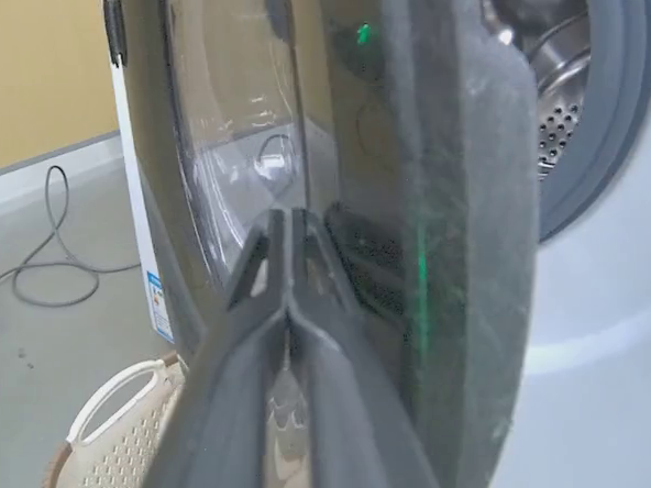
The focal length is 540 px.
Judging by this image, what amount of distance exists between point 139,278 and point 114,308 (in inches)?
3.07

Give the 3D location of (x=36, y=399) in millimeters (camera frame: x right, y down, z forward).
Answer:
(-384, 208, 703)

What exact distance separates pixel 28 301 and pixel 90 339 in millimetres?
153

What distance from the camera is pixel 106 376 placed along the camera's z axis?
29.13 inches

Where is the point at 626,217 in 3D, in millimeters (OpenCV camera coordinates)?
(175, -16, 329)

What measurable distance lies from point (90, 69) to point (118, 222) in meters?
0.352

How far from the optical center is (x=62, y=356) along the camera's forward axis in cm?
76.4

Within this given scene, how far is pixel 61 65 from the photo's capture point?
104.8cm

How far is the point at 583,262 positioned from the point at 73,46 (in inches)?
41.78

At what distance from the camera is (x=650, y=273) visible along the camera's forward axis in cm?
33.2

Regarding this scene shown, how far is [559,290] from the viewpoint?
375 millimetres

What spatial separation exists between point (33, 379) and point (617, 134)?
0.744 metres

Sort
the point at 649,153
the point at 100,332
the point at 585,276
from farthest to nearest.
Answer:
the point at 100,332
the point at 585,276
the point at 649,153

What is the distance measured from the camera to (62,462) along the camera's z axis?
0.468 meters

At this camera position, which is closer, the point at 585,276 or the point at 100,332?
the point at 585,276

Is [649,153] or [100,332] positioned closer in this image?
[649,153]

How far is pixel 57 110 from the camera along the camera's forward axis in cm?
108.4

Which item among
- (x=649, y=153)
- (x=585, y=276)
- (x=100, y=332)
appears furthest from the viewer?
(x=100, y=332)

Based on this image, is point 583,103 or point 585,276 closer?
point 583,103

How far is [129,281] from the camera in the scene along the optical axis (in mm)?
907

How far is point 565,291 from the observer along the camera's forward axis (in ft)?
1.221

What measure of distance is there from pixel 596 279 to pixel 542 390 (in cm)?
9.6

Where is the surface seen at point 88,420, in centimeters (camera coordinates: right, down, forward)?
(-22.2, 16.5, 50.1)
